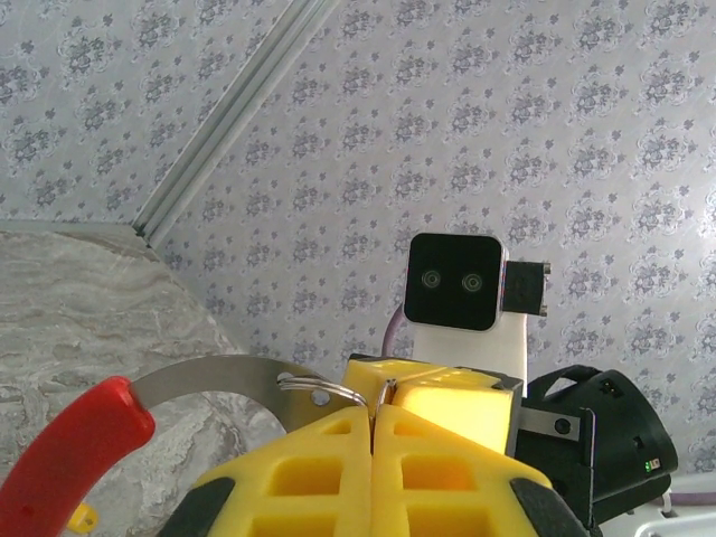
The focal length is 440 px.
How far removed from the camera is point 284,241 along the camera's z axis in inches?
29.35

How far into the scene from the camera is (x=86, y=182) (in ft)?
2.055

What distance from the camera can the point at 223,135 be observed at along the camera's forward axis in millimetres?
744

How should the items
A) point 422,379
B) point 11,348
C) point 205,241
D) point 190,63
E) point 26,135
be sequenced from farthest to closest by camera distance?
point 205,241 → point 190,63 → point 26,135 → point 11,348 → point 422,379

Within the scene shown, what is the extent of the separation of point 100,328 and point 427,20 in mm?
624

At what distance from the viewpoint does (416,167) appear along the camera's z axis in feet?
2.240

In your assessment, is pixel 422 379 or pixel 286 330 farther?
pixel 286 330

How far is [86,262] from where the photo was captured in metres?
0.584

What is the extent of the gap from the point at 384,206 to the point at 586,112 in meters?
0.320

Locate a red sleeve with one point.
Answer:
(73,453)

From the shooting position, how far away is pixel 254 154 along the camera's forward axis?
2.455 ft

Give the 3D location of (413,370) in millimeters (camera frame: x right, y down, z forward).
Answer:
(15, 30, 131)

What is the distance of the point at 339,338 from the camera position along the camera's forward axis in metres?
0.731

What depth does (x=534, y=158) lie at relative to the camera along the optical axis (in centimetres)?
63.9

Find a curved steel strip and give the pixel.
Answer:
(224, 380)

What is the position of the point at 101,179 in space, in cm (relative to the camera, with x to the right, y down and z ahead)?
(-38.9, -13.3, 64.6)

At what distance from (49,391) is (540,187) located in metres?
0.645

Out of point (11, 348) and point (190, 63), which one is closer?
point (11, 348)

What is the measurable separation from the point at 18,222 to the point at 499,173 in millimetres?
655
